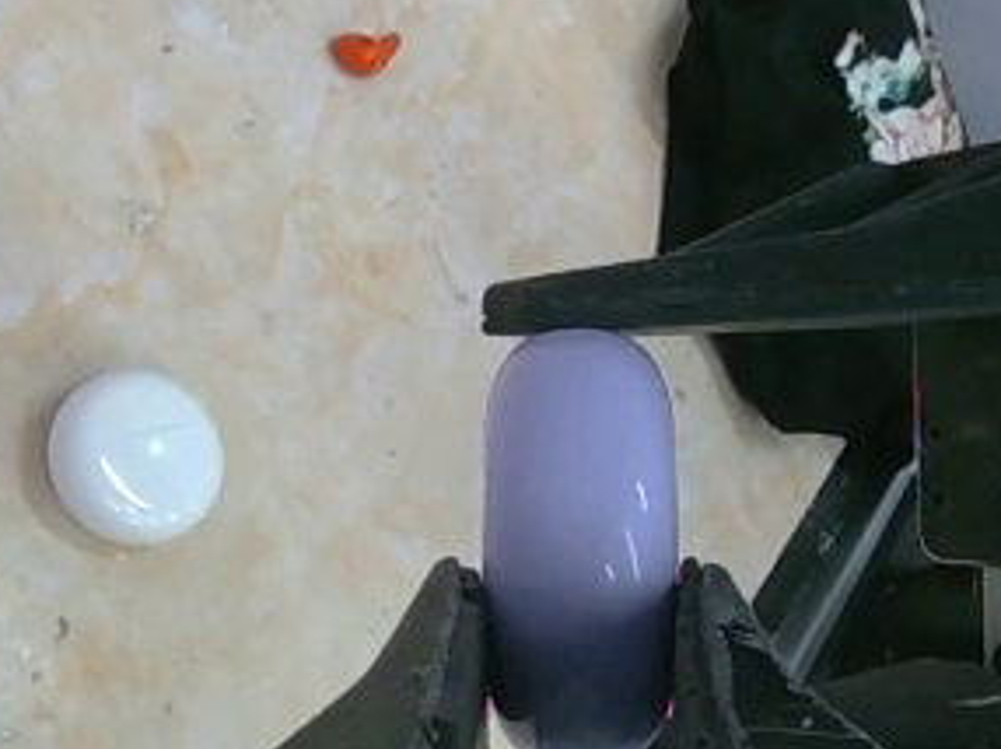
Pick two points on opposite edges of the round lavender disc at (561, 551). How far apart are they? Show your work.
Actual size ≈ 1.9 cm
Edge pixels: (484, 551), (677, 551)
Apparent size = 677 - 484 = 193 px
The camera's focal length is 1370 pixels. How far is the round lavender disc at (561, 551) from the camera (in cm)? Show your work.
Depth = focal length × actual size / apparent size = 1370 × 1.9 / 193 = 13.5 cm
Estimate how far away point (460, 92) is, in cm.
53.3
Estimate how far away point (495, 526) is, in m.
0.136
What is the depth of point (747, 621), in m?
0.124
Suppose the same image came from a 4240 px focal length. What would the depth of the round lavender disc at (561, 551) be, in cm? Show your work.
Depth = focal length × actual size / apparent size = 4240 × 1.9 / 193 = 41.7 cm
